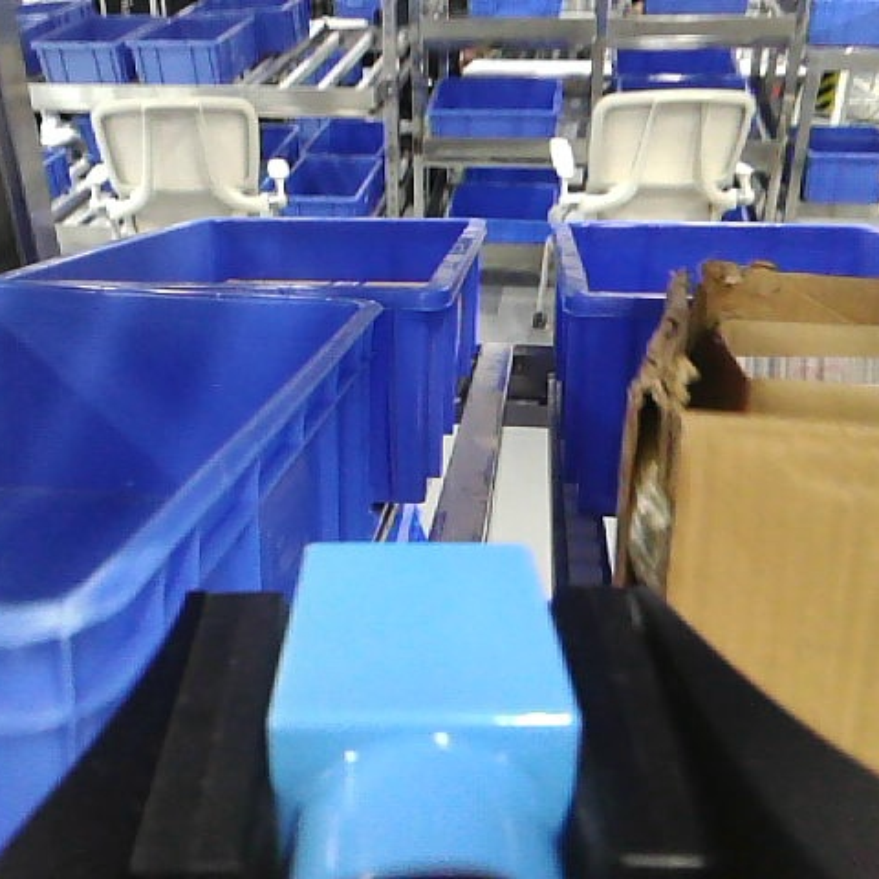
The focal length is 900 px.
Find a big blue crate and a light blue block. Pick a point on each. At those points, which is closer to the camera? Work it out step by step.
Big blue crate: at (619, 266), depth ≈ 99.6 cm
Light blue block: at (423, 722), depth ≈ 8.3 cm
Comparison: 8.3 < 99.6
Closer to the camera: light blue block
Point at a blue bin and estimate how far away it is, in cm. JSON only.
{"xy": [57, 458], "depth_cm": 67.9}
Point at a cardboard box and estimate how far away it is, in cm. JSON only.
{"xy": [813, 520], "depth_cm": 30.0}
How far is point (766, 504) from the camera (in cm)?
30.3
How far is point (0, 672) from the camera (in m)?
0.232
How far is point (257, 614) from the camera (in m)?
0.105
